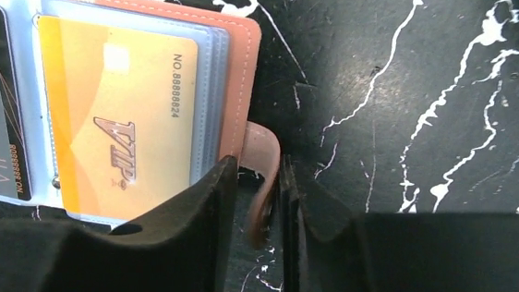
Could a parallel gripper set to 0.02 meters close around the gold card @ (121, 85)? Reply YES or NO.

NO

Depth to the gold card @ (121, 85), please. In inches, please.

5.1

